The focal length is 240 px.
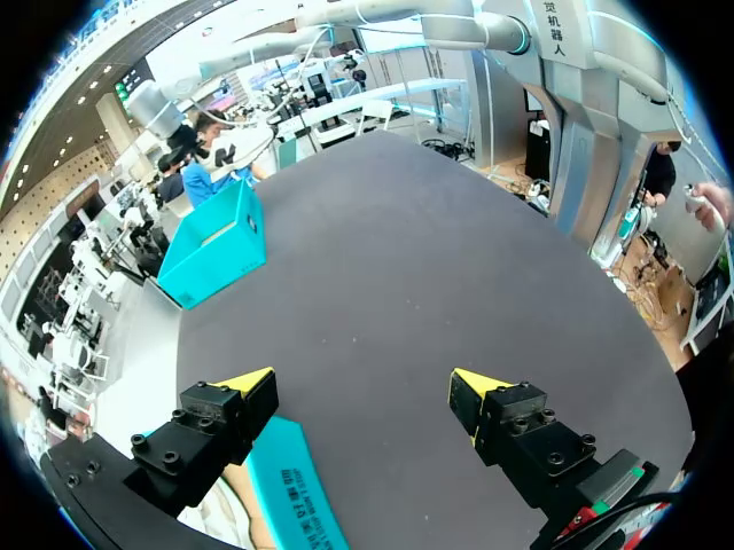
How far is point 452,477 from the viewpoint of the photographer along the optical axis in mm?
225

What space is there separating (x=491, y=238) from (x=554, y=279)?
15.8 centimetres

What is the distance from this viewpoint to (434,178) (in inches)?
25.16

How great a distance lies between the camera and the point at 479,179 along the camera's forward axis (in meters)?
0.59

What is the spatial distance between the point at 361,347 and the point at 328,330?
0.07m

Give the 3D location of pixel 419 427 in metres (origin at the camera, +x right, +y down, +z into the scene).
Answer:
(0.074, 0.202, 0.283)

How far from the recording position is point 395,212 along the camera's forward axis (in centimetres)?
57.9

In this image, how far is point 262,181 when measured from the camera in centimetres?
102.0

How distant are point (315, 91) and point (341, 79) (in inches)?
119.24

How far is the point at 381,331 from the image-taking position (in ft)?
1.29

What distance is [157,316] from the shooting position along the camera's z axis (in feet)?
3.46

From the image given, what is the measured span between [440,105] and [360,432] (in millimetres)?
3513

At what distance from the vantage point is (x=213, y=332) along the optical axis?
49.3 cm

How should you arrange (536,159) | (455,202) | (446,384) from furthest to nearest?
1. (536,159)
2. (455,202)
3. (446,384)

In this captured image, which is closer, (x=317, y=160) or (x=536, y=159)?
(x=317, y=160)

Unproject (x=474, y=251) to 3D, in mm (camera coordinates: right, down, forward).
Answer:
(215, -57, 442)

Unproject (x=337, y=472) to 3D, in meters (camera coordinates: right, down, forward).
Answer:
(-0.039, 0.273, 0.264)

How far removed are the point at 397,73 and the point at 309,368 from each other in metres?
5.29

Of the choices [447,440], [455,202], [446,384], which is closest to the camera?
[447,440]

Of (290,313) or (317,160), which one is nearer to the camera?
(290,313)

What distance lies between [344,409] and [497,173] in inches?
91.15

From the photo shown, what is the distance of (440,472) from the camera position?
234 mm

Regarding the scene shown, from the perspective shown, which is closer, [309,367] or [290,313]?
[309,367]
